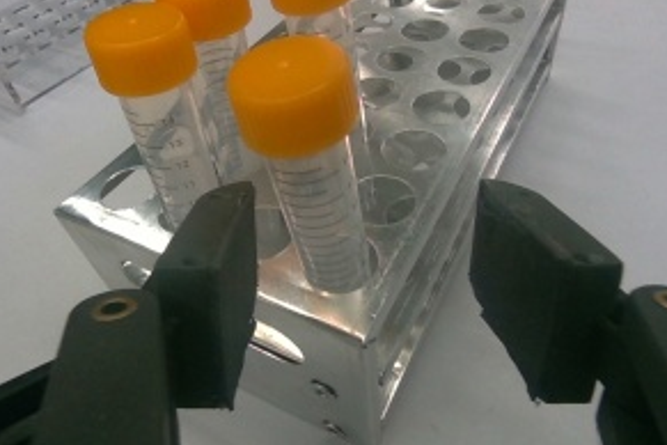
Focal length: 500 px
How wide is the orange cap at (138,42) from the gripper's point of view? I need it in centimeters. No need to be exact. ~2 cm
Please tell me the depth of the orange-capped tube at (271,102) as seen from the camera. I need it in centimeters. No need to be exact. ~7 cm
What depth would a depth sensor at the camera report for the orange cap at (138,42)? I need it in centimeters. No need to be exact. ~10 cm
